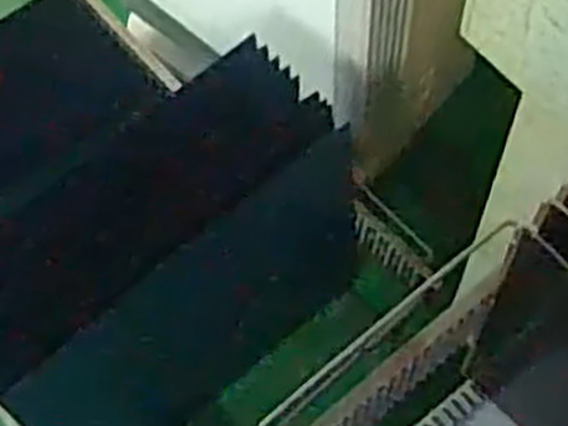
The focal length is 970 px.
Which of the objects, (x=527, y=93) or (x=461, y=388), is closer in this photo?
(x=527, y=93)

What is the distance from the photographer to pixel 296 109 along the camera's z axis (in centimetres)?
142.0

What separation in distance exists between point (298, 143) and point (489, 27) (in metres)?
0.571

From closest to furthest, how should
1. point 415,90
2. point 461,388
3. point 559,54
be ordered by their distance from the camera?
1. point 559,54
2. point 461,388
3. point 415,90

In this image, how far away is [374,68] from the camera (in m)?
1.520

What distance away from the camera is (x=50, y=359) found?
1.540 meters

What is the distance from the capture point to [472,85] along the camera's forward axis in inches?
71.36

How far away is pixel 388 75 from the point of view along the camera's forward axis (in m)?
1.597

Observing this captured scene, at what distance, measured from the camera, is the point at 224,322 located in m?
1.496

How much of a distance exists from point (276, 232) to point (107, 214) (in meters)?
0.280

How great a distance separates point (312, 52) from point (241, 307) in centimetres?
42.4

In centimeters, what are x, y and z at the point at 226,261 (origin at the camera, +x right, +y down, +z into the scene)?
(-8.7, 7.5, 149.5)

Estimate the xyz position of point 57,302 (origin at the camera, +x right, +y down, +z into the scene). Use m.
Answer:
(-0.359, 0.143, 1.553)

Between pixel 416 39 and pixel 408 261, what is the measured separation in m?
0.440

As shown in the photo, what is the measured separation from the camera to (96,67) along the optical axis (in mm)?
1574

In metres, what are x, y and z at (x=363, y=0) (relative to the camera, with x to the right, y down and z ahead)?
(0.109, -0.288, 1.332)

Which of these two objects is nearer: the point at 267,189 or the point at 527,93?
the point at 527,93

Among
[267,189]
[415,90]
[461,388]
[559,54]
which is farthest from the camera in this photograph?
[415,90]

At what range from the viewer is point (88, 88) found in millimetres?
1576

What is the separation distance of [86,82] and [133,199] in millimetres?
208

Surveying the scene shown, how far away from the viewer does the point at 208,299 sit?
150.3 centimetres

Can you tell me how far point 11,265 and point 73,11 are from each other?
42.5cm

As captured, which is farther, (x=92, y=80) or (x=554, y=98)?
(x=92, y=80)
